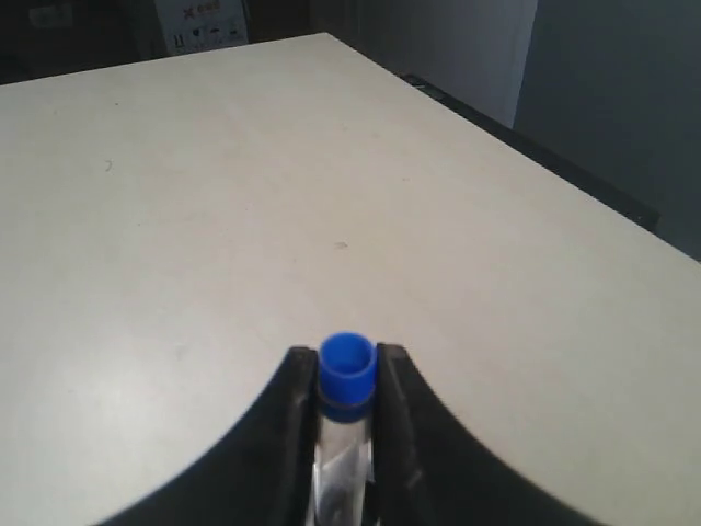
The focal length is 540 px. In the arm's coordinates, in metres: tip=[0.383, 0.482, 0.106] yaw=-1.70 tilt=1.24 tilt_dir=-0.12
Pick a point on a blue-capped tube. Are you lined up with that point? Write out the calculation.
Blue-capped tube: pixel (347, 377)
Where the gripper would land if lowered vertically: (346, 384)
Offset right in the picture ≈ 0.000 m
Offset up in the picture ≈ -0.007 m
Picture right, in the arm's axes = (cos(yaw), sin(yaw)) = (cos(-1.70), sin(-1.70)) = (-0.129, -0.992)
Picture up, in the arm's axes = (-sin(yaw), cos(yaw)) = (0.992, -0.129)
Move = offset right × picture right + offset up × picture up = 0.000 × (-0.129, -0.992) + (-0.007) × (0.992, -0.129) = (-0.007, 0.001) m
Target = tip + move = (0.383, 0.482) + (-0.007, 0.001) = (0.376, 0.483) m
Length of the move = √((-0.007)² + 0.001²) = 0.007 m
Lined up (within 0.02 m)? 0.007 < 0.02, so yes
